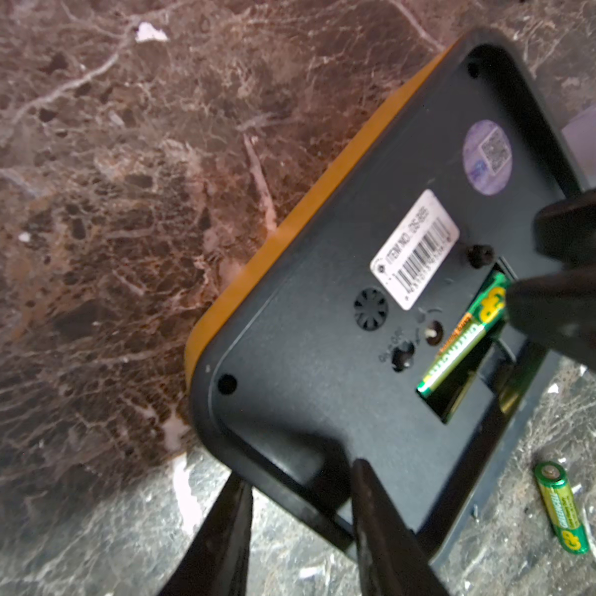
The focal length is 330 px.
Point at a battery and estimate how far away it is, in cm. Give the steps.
Location: (550, 473)
Endpoints: (546, 461), (576, 554)
Apparent size = √((576 - 546)² + (554 - 461)²) = 98 px
True size ≈ 5.0 cm
Distance from the camera = focal length · true size / apparent size = 330 · 5.0 / 98 = 16.8 cm
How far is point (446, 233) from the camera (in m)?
0.106
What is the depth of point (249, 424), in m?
0.085
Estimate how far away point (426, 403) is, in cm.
10.5
